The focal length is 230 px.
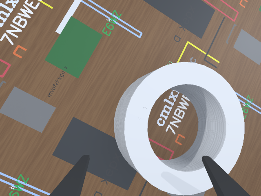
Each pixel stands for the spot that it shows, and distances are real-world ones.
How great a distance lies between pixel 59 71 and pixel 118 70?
5.8cm

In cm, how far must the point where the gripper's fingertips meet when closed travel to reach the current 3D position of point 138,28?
14.8

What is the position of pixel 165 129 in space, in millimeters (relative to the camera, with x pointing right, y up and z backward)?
(38, -33, -246)

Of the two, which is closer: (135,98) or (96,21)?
(135,98)

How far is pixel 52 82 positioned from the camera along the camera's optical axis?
8.67 inches

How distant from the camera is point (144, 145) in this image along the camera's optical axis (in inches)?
7.47

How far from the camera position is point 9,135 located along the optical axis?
20.8 cm

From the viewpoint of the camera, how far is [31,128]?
0.700 feet

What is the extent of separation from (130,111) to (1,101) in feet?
0.389

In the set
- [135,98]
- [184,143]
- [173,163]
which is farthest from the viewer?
[184,143]

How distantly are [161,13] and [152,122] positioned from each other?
12.0cm

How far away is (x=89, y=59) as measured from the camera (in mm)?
230

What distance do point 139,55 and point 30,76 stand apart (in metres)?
0.109

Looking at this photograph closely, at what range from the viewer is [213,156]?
21.0 cm

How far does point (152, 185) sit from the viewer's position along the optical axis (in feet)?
0.786

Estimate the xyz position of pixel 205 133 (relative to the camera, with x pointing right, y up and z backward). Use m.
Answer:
(0.079, -0.037, -0.240)

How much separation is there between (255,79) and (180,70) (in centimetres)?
13.3

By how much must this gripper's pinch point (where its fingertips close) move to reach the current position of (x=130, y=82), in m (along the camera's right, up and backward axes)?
(-0.010, 0.054, -0.092)

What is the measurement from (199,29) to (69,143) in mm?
189

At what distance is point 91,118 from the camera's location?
0.228 m

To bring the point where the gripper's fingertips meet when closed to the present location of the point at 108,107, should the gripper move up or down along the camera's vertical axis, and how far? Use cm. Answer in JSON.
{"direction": "up", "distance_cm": 2.8}

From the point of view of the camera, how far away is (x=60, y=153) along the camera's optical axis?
21.9cm

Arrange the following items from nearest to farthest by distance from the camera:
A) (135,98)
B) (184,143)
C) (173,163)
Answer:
(135,98), (173,163), (184,143)

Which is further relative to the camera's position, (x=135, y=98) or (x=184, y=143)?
(x=184, y=143)

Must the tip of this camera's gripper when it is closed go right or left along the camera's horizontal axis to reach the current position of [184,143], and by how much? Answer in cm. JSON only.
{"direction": "right", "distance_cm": 4.9}

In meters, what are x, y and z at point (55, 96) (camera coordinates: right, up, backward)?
(-0.072, 0.001, -0.220)
